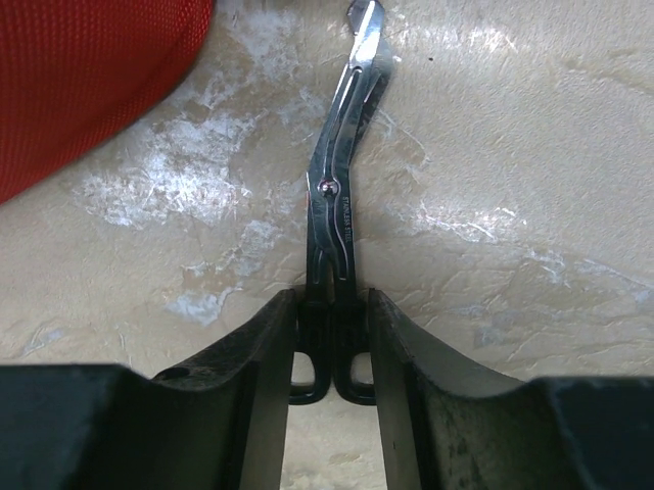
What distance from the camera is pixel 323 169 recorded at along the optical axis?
133 mm

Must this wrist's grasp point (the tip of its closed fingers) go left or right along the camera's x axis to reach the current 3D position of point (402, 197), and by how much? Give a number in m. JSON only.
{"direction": "right", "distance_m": 0.024}

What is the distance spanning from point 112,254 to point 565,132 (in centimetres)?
16.3

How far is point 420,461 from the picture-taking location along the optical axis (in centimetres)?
6.3

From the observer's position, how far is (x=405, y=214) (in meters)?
0.139

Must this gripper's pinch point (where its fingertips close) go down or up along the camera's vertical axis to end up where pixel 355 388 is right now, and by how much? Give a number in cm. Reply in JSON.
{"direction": "down", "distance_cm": 3.8}

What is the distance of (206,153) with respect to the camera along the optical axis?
13.4 centimetres

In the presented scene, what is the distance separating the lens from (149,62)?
0.103m

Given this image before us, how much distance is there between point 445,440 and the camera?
5.4cm

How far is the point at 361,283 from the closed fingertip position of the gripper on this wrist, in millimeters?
13

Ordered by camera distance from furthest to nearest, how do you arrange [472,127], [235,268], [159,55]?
[235,268] → [472,127] → [159,55]

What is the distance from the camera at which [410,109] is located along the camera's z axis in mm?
126

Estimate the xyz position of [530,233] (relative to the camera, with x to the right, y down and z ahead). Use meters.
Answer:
(0.068, -0.006, 0.139)

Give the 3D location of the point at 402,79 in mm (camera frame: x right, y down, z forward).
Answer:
(21, -53, 123)

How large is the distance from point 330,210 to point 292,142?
26 millimetres

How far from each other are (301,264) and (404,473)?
8.5cm

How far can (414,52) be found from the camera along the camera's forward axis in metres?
0.120

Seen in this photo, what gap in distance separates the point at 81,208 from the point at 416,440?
140 millimetres

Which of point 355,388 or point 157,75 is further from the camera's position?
point 355,388

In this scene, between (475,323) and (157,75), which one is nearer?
(157,75)

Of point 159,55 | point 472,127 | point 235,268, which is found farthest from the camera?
point 235,268

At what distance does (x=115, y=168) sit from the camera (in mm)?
137

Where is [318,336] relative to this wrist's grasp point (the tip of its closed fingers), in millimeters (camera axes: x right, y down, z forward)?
(-5, 15, 4)

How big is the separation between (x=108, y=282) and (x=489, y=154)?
146 millimetres

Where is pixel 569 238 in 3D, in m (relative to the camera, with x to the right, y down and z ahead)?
(0.082, -0.005, 0.139)

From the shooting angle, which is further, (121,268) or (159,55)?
(121,268)

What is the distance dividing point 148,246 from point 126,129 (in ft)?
0.137
